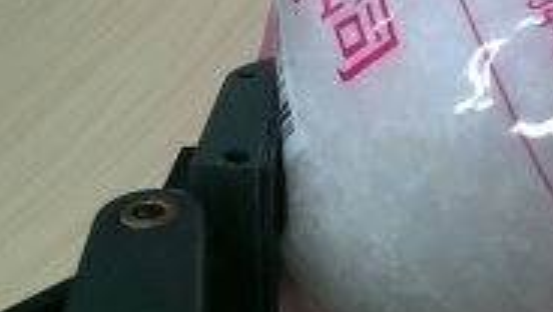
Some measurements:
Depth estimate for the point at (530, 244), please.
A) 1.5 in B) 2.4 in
B) 2.4 in
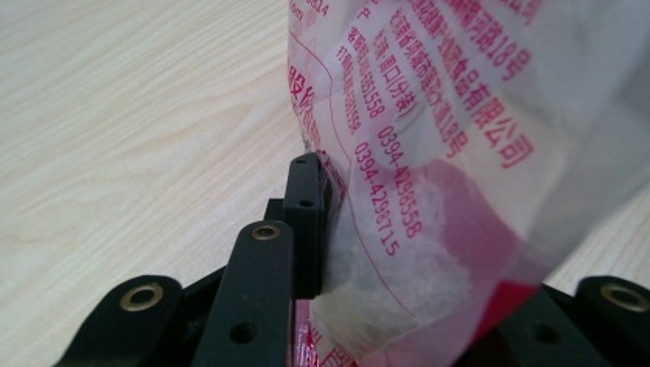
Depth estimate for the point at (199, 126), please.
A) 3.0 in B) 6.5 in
B) 6.5 in
